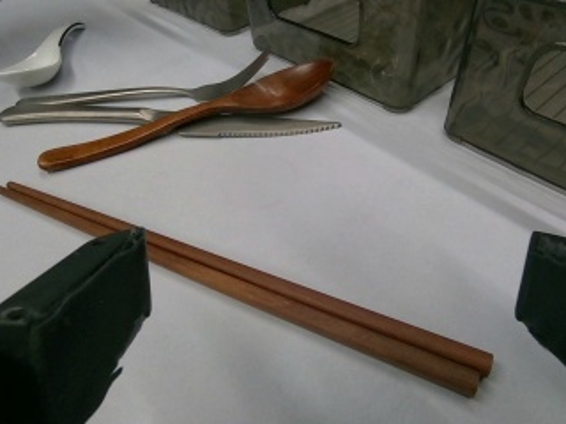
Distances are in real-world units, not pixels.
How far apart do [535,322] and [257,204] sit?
131mm

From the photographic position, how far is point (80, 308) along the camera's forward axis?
63 mm

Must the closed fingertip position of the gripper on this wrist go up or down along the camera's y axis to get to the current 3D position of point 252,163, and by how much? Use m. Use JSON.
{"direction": "up", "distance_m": 0.033}

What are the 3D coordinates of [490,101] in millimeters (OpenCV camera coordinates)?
(98, -52, 178)

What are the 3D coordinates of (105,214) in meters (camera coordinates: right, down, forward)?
(-0.090, 0.001, 0.197)

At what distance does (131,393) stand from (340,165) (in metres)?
0.138

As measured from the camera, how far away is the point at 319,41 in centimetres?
24.3

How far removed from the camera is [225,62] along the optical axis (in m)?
0.294

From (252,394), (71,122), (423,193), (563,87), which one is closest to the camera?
(252,394)

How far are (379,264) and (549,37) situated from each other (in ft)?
0.363

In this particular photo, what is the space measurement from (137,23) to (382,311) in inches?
14.16

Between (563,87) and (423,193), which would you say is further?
(563,87)

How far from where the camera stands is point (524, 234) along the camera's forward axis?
0.160m

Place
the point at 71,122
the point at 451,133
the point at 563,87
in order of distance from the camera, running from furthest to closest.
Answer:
the point at 71,122, the point at 563,87, the point at 451,133

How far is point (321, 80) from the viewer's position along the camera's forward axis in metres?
0.235

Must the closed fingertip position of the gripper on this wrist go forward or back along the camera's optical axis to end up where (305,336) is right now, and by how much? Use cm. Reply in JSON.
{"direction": "forward", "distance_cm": 2.9}

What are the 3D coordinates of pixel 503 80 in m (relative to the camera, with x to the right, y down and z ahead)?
(0.099, -0.059, 0.169)

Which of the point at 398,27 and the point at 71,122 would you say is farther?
the point at 71,122

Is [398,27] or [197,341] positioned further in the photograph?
[398,27]

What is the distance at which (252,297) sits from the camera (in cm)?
15.0

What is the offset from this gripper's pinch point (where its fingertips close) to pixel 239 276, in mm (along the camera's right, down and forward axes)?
(-29, 20, 45)

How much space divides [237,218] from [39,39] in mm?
323

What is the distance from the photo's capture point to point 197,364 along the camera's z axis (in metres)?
0.139

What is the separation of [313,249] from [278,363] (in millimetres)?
51

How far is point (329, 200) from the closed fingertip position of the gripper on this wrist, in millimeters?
75

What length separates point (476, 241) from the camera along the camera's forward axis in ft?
0.525

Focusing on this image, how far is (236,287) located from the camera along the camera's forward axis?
154mm
